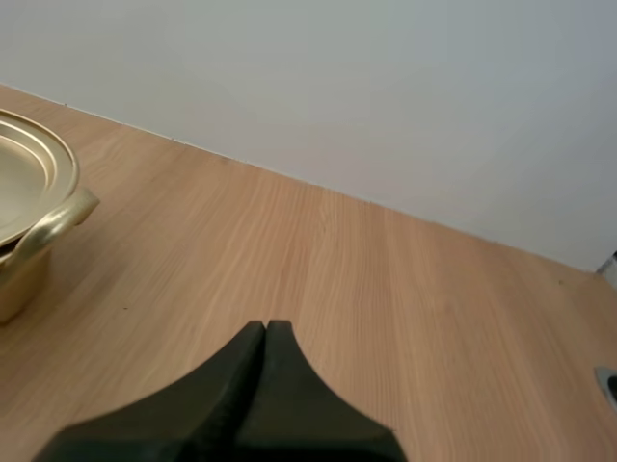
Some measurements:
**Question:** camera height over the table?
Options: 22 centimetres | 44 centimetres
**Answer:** 22 centimetres

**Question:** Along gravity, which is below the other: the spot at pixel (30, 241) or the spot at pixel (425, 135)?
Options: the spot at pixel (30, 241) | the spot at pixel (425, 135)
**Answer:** the spot at pixel (30, 241)

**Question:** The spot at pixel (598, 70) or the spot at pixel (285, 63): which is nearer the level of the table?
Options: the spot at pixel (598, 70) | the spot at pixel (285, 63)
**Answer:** the spot at pixel (285, 63)

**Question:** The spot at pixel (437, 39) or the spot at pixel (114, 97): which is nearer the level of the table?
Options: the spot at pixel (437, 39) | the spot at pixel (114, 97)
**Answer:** the spot at pixel (114, 97)

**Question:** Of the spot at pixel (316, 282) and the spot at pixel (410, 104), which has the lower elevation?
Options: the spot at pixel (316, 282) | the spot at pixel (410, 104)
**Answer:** the spot at pixel (316, 282)

